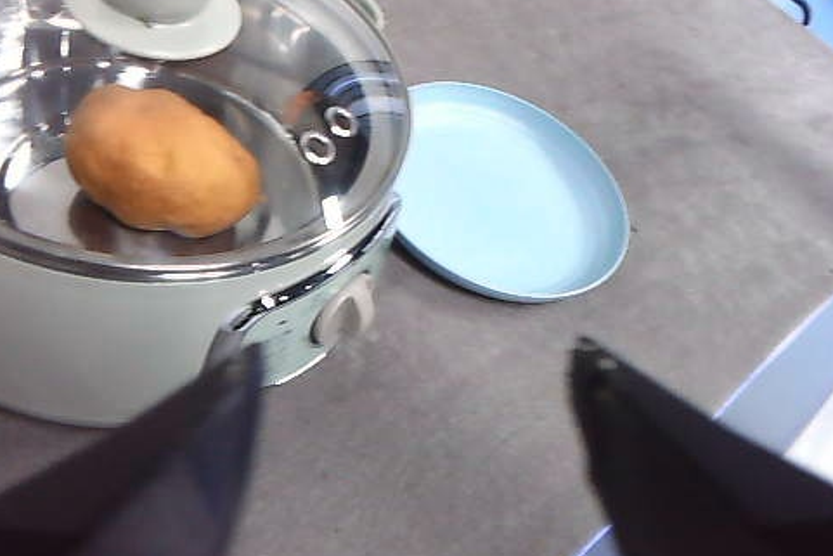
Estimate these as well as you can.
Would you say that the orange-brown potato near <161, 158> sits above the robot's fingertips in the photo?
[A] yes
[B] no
A
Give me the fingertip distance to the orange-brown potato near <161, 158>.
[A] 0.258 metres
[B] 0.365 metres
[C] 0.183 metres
A
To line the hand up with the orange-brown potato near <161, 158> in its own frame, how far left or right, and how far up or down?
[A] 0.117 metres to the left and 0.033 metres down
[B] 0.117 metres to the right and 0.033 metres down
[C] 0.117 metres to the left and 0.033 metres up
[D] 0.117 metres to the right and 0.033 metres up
A
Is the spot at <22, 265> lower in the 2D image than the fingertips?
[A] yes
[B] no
B
